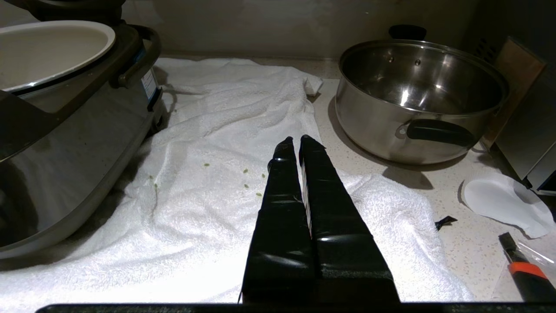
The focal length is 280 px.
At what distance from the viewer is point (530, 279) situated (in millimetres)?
309

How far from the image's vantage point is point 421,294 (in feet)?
0.812

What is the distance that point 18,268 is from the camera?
0.312m

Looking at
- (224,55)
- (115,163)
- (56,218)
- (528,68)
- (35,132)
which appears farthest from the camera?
(224,55)

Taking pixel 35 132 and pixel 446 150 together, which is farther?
pixel 446 150

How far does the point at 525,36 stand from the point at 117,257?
0.642m

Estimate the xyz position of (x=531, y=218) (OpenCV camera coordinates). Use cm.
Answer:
(34.2, 8.3, 37.3)

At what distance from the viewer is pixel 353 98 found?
422 millimetres

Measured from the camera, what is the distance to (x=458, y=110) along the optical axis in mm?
485

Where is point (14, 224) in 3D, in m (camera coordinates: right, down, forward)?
(-0.248, 0.063, 0.259)

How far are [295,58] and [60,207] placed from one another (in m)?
0.545

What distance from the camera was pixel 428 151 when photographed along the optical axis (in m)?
0.407

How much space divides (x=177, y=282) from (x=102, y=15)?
1.374ft

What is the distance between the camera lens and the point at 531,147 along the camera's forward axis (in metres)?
0.387

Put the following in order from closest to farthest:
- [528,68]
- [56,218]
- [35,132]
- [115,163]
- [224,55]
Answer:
1. [35,132]
2. [56,218]
3. [115,163]
4. [528,68]
5. [224,55]

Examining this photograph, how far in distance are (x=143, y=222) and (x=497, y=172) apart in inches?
21.07

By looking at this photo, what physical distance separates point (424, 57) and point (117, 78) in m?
0.520

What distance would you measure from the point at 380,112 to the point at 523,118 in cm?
21.8

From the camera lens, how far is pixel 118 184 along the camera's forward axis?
0.394 metres

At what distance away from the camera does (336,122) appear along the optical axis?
0.526 m

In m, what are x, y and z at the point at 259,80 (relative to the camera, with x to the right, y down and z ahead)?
(-0.040, -0.164, 0.588)

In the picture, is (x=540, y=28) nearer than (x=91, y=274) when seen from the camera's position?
No
